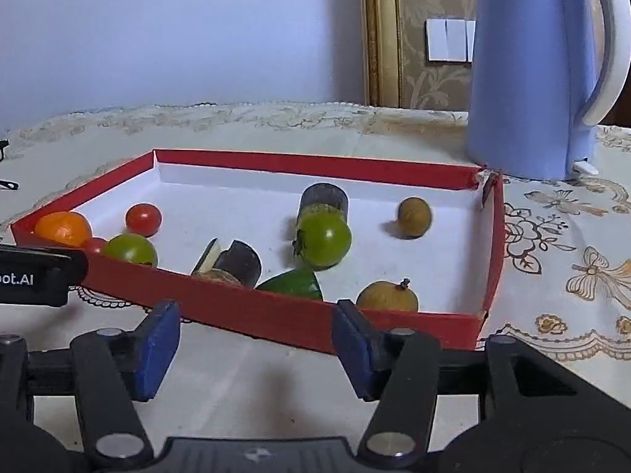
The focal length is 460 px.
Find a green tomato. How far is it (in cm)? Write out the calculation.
Location: (321, 243)
Edges: (322, 211), (322, 269)
Apparent size = 269 - 211 = 58 px
True size ≈ 3.6 cm
Depth = focal length · true size / apparent size = 460 · 3.6 / 58 = 28.6 cm
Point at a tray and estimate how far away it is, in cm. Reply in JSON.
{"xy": [225, 196], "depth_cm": 41.4}
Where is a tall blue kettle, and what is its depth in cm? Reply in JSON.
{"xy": [540, 95], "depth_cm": 37.1}
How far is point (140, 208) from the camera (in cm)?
34.9
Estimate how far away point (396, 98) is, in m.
0.953
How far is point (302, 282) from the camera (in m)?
0.227
